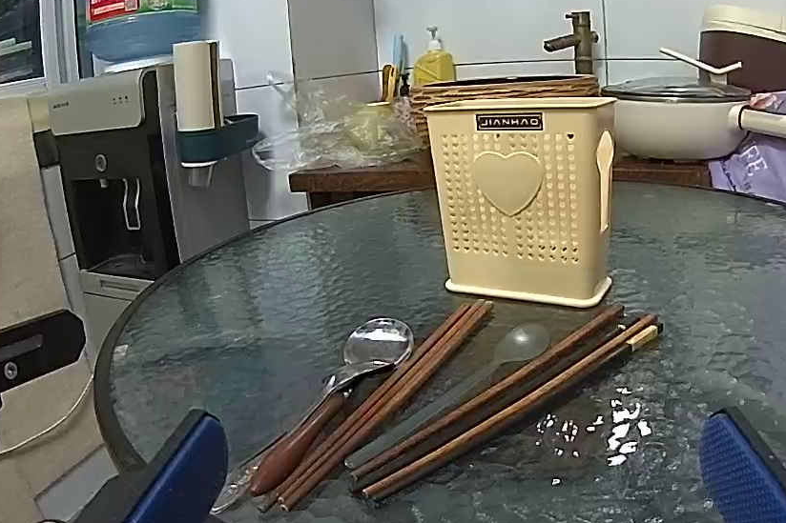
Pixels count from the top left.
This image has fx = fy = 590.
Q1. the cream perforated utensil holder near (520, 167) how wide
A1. The cream perforated utensil holder near (520, 167): about 13.6 cm.

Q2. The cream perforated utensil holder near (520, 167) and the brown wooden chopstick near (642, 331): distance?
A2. Around 15.0 cm, point to point.

